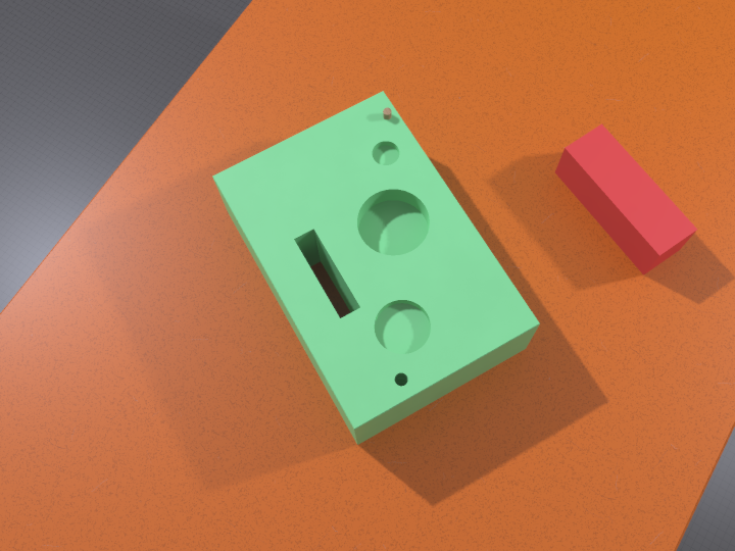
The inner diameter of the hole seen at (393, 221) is 5.3 cm.
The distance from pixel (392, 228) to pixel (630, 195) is 18.3 cm.
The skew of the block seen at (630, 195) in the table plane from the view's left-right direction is 56 deg.
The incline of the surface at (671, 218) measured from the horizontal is 0 deg.
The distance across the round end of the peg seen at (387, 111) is 0.6 cm.
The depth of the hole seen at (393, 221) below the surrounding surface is 1.9 cm.
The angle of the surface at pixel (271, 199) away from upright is 90 deg.
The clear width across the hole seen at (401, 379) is 0.9 cm.
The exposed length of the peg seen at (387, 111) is 0.7 cm.
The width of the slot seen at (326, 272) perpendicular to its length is 1.6 cm.
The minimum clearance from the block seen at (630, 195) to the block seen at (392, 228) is 10.3 cm.
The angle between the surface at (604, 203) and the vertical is 0 deg.
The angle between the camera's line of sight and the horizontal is 69 deg.
